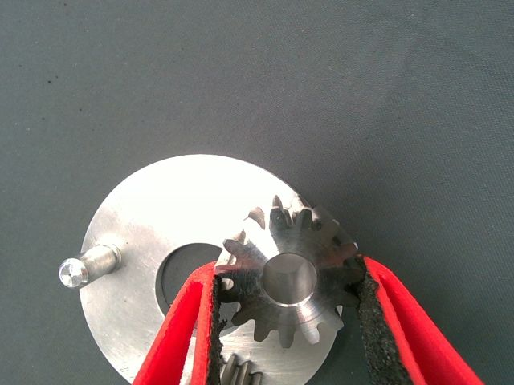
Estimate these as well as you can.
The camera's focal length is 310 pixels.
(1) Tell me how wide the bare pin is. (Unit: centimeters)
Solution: Probably around 1.3 centimeters.
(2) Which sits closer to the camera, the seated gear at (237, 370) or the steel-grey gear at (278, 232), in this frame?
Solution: The closer one is the steel-grey gear.
